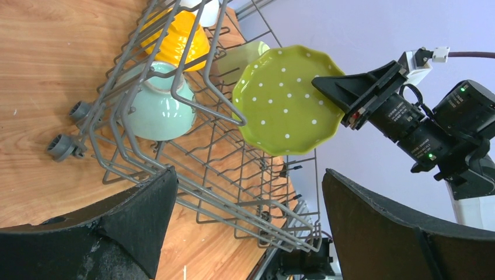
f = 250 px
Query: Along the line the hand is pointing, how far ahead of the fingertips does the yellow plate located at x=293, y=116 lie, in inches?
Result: 8.1 in.
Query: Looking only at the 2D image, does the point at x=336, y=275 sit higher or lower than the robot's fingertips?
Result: Lower.
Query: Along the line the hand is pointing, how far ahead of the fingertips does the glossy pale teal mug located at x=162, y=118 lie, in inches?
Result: 5.7 in.
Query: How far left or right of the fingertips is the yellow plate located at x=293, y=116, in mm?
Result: Right: 67 mm.
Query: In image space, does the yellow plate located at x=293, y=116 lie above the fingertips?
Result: Yes.
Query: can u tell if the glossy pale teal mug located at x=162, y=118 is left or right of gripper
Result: Left.
